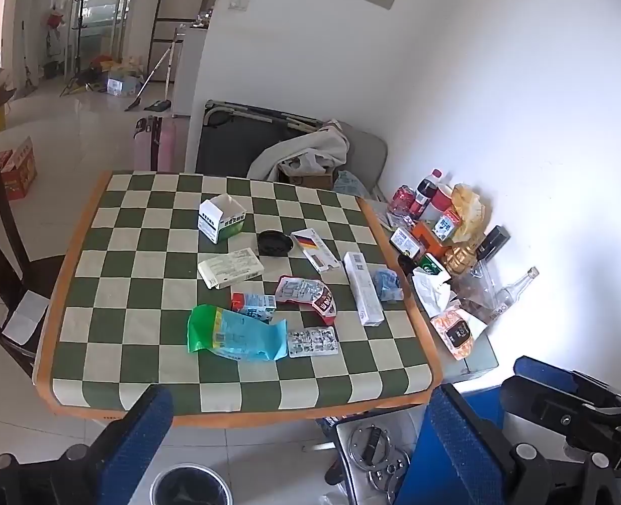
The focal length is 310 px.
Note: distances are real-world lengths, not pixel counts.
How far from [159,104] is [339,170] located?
227.6 centimetres

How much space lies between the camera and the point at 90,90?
2.789m

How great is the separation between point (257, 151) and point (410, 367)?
4.111 ft

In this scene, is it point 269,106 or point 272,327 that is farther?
point 269,106

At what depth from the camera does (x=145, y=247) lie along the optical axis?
0.654 meters

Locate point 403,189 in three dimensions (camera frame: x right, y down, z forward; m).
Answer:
(0.330, -0.231, 1.051)

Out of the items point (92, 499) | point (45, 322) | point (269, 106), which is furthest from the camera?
point (269, 106)

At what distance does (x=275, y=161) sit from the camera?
4.745 ft

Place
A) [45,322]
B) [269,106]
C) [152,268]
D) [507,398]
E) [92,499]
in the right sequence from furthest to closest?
1. [269,106]
2. [152,268]
3. [45,322]
4. [507,398]
5. [92,499]

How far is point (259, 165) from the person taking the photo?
59.09 inches

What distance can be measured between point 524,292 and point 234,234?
2.747 ft

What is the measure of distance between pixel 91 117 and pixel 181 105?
1048 millimetres

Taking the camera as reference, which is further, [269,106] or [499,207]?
[269,106]

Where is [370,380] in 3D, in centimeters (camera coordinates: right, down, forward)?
(13.2, 27.1, 60.9)

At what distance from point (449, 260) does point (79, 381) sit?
96.8cm

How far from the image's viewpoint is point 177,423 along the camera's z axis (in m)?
0.479

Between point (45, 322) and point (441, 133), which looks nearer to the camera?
point (45, 322)

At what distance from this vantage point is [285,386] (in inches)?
21.29

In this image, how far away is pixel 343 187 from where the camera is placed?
1387 mm

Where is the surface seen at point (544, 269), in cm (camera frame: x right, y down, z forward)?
(66.1, 2.0, 68.3)

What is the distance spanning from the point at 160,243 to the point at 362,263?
0.524 meters

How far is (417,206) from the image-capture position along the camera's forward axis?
1.073 m

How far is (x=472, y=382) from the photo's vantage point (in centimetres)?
85.5
